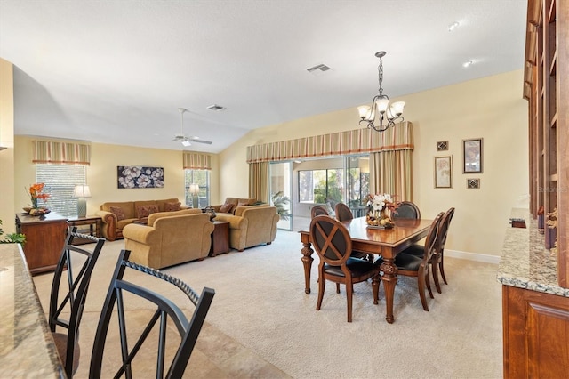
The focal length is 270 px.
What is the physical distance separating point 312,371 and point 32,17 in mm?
4169

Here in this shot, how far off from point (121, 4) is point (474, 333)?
4300mm

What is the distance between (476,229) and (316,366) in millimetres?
3861

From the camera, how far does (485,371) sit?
184cm

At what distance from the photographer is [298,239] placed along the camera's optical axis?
6250mm

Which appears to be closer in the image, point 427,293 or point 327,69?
point 427,293

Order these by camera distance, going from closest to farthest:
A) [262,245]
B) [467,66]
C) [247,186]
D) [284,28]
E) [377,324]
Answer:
[377,324]
[284,28]
[467,66]
[262,245]
[247,186]

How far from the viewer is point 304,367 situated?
6.25 feet

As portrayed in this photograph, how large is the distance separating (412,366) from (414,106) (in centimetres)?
437

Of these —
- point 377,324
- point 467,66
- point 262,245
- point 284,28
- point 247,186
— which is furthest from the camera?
point 247,186

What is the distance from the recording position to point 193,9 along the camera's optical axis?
2613mm

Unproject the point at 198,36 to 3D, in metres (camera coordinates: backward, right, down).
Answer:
(-3.06, -0.96, -1.72)

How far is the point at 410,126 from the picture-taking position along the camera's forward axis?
4957mm

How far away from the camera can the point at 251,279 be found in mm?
3656

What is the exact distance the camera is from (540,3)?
70.9 inches

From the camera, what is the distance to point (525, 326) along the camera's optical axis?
103 centimetres

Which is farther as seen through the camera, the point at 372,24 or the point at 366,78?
the point at 366,78

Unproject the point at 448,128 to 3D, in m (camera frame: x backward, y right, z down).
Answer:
(-4.62, 2.78, -1.03)

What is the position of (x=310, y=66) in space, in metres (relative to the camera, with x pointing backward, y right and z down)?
(-3.83, 0.37, -1.73)

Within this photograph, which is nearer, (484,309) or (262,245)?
(484,309)

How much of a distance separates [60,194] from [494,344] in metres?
8.29

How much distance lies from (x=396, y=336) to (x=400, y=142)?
367 centimetres

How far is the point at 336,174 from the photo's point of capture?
257 inches
